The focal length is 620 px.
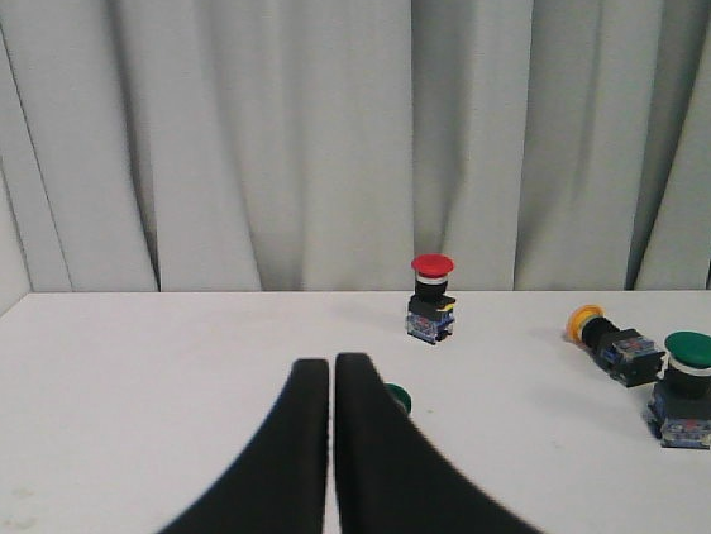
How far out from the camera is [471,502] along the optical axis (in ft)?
0.233

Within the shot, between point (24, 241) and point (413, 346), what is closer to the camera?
point (413, 346)

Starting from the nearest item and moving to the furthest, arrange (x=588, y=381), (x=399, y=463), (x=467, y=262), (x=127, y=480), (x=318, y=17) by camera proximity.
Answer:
(x=399, y=463), (x=127, y=480), (x=588, y=381), (x=318, y=17), (x=467, y=262)

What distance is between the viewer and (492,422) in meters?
0.474

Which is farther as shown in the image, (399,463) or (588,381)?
(588,381)

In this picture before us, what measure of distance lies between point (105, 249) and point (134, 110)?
0.159 m

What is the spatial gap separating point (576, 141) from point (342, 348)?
304mm

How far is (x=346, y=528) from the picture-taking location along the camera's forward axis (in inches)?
3.45

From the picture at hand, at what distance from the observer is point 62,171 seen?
0.637 m

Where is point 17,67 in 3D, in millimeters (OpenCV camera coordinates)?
(-327, -193, 592)

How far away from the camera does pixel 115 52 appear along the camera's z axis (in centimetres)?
59.7

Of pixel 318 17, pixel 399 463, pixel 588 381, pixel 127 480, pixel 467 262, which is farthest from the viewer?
pixel 467 262

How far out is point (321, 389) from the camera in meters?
0.108

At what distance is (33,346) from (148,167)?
0.207m

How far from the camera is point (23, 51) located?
0.584 m

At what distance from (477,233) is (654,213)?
182 mm

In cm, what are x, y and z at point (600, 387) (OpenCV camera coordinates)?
(19.8, 9.7, 51.3)

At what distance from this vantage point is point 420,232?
67.8cm

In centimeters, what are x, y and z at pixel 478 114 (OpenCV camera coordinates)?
(11.7, -14.5, 58.7)

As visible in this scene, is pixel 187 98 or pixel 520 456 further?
pixel 187 98

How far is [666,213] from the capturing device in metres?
0.640

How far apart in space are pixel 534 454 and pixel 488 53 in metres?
0.347

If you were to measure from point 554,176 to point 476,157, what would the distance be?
9.0cm
